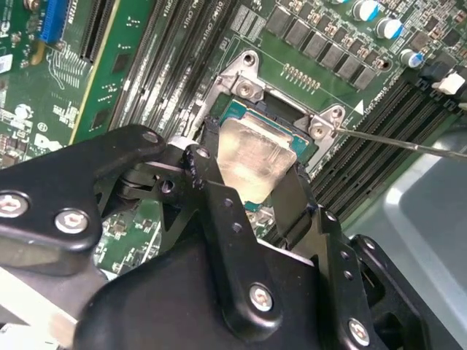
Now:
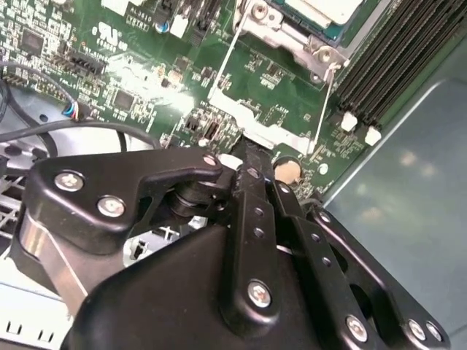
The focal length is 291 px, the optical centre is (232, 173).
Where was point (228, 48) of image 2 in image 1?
hidden
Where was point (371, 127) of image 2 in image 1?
hidden
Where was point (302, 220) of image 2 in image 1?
on the gripper
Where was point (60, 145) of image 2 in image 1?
hidden
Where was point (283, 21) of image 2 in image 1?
hidden
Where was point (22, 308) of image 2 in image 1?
out of view
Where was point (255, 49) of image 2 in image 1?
hidden
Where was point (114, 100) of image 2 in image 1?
hidden
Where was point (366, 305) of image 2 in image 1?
on the gripper
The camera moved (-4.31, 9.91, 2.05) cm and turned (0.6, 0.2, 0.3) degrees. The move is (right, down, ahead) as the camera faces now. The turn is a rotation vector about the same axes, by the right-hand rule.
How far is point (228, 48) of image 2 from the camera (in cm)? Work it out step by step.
In image 1: hidden, so can't triangulate
Depth ≈ 17.1 cm
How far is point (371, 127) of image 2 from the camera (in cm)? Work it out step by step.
In image 1: hidden, so can't triangulate
Depth ≈ 18.5 cm
